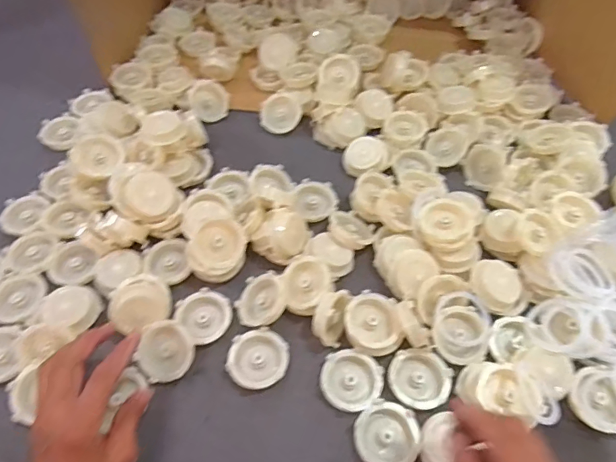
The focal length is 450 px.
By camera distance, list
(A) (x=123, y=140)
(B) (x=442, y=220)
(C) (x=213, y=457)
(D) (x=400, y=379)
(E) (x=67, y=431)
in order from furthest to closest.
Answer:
1. (A) (x=123, y=140)
2. (B) (x=442, y=220)
3. (D) (x=400, y=379)
4. (C) (x=213, y=457)
5. (E) (x=67, y=431)

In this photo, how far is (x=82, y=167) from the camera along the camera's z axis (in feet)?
1.842

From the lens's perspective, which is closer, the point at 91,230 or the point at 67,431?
the point at 67,431

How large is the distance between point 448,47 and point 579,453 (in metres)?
0.628

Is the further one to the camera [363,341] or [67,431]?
[363,341]

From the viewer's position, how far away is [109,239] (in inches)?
19.59

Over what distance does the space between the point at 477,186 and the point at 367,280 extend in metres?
0.210

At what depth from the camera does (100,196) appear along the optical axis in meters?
0.568

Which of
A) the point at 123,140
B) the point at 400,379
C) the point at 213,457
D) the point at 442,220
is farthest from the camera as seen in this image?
the point at 123,140

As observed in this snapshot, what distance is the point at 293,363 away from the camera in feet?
1.516

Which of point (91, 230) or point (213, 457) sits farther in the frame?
point (91, 230)

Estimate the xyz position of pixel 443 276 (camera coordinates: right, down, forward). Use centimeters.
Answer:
(14.7, 5.0, 48.2)

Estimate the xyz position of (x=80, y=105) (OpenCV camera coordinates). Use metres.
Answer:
(-0.342, -0.190, 0.670)

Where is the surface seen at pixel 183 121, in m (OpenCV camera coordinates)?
(-0.160, -0.141, 0.573)

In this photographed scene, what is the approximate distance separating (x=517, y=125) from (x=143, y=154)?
0.518m

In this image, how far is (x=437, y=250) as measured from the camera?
1.649 feet

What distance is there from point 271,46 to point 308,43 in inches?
2.92

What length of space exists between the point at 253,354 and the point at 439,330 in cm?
19.3

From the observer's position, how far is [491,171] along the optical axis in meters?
0.587

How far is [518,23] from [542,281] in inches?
18.96

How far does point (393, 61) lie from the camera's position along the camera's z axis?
656 millimetres

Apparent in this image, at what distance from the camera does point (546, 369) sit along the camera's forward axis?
43.4cm

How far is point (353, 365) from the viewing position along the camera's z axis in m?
0.449
